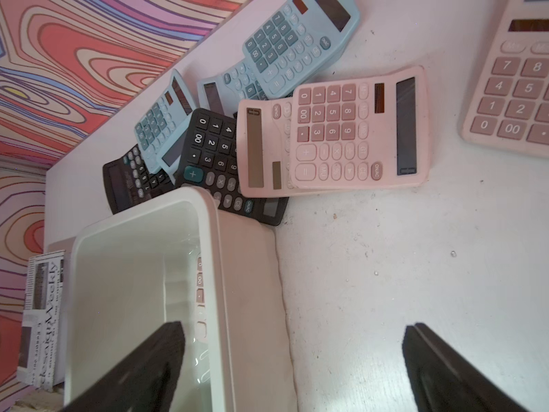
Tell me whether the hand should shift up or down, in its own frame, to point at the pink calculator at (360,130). For pointing at the pink calculator at (360,130), the required vertical shift in the gripper's own frame is up.
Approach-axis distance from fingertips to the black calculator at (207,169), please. To be level with the black calculator at (207,169), the gripper must still advance 23.1 centimetres.
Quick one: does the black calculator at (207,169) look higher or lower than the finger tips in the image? In the image, the black calculator at (207,169) appears higher than the finger tips.
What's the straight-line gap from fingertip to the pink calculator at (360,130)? Measured at the fingertips, my distance to the pink calculator at (360,130) is 21.6 centimetres.
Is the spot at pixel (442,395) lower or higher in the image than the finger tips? In the image, the spot at pixel (442,395) appears lower than the finger tips.
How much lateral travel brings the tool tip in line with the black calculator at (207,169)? Measured sideways from the fingers, the position of the black calculator at (207,169) is 12.3 centimetres to the left.
